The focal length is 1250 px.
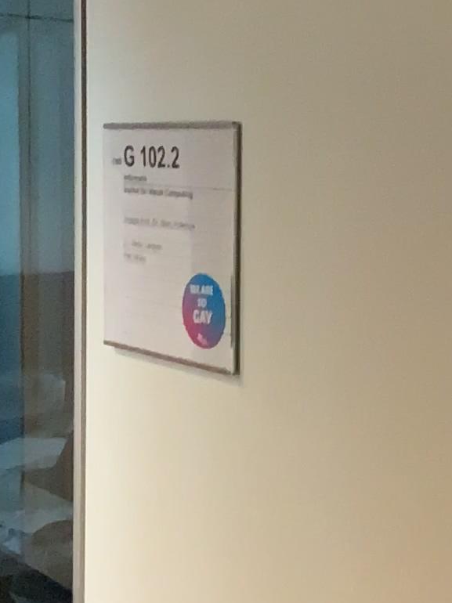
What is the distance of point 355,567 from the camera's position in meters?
0.95

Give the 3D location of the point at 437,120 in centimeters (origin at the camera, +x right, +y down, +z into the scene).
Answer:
(14, -12, 84)

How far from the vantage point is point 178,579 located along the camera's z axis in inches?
45.2

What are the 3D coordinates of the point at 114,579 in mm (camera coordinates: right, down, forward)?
(-107, 267, 1234)

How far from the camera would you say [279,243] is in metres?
0.99

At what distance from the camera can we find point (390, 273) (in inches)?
35.0

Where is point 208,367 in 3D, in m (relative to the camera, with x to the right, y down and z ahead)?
(-0.01, 0.06, 1.09)

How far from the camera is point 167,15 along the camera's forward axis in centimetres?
110

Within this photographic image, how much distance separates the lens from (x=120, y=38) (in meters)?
1.17

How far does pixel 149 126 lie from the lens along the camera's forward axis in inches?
44.6

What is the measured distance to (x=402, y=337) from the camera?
2.90ft

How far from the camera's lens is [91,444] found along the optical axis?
1.26 m
